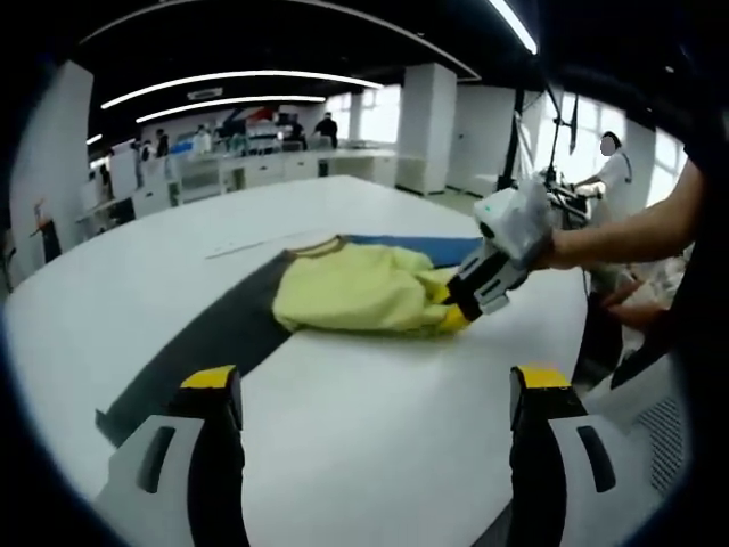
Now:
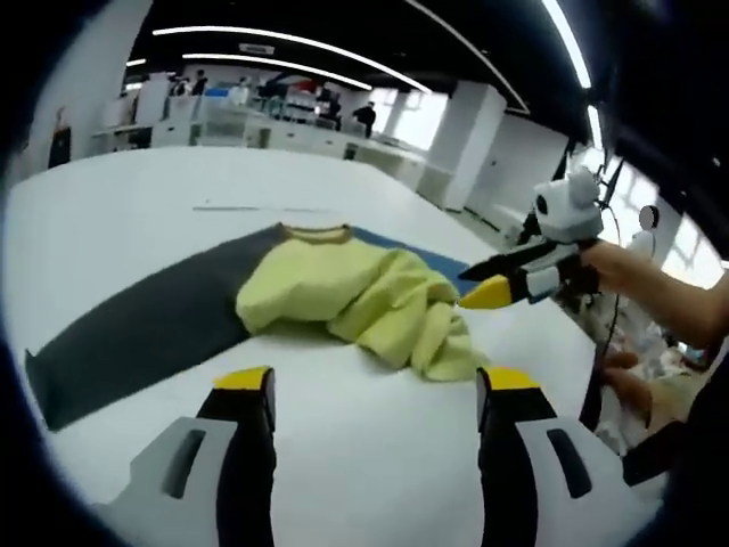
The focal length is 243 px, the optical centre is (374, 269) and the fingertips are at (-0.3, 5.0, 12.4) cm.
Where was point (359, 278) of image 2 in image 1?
[366, 275]
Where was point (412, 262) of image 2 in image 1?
[407, 253]
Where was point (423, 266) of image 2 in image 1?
[418, 253]
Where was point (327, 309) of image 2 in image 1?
[347, 305]
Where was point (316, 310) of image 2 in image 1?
[338, 306]
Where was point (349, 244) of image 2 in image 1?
[345, 250]
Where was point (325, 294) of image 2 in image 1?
[341, 293]
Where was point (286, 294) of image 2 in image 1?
[312, 298]
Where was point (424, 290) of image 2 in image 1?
[425, 273]
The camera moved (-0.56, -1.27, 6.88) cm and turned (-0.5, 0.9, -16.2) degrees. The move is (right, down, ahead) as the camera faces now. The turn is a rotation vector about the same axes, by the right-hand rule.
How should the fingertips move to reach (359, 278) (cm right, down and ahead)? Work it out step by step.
Match in image 1: (366, 275)
Lens distortion: small
Without the rotation = (366, 275) rotated by (0.5, -0.9, 16.2) degrees = (361, 270)
Shift in y = 270 - 278 = -8 px, too small to triangulate
Depth ≈ 23.1 cm
Right of the camera = (x - centre x) × depth / focal length = (359 - 374) × 23.1 / 243 = -1.4 cm
Down from the camera = (y - centre y) × depth / focal length = (278 - 269) × 23.1 / 243 = 0.9 cm
From the fingertips = (right, down, depth) - fingertips = (-1.4, 0.9, 23.1) - (-0.3, 5.0, 12.4) = (-1.1, -4.1, 10.7) cm
Between the fingers? no
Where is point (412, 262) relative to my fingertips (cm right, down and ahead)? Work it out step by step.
Match in image 1: (407, 253)
Lens distortion: too large to triangulate
Depth ≈ 26.7 cm
Right of the camera = (x - centre x) × depth / focal length = (412 - 374) × 26.7 / 243 = 4.2 cm
Down from the camera = (y - centre y) × depth / focal length = (262 - 269) × 26.7 / 243 = -0.8 cm
From the fingertips = (right, down, depth) - fingertips = (4.2, -0.8, 26.7) - (-0.3, 5.0, 12.4) = (4.5, -5.8, 14.3) cm
Between the fingers? no
